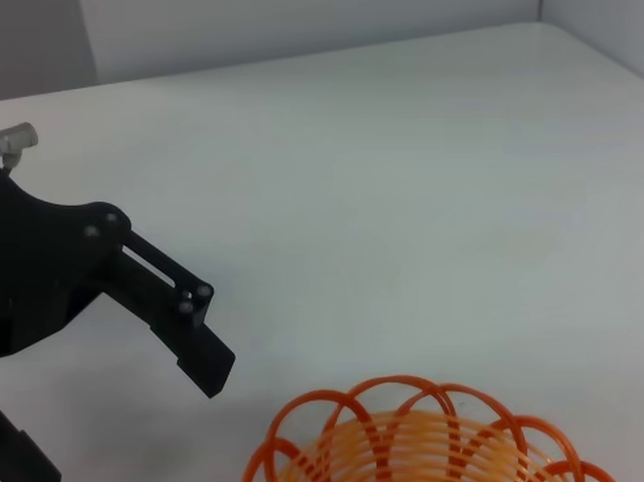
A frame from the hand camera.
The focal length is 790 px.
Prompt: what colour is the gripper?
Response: black

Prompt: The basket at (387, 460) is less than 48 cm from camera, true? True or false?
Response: true

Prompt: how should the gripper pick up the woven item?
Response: gently pinch it by the looped rim

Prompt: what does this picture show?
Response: a black gripper over a plain white surface, with part of an orange woven basket with a looped rim at the bottom edge.

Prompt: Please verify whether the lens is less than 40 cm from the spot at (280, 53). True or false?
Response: false

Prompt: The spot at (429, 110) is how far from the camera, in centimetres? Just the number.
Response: 60.4

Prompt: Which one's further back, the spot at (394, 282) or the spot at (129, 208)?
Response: spot at (129, 208)

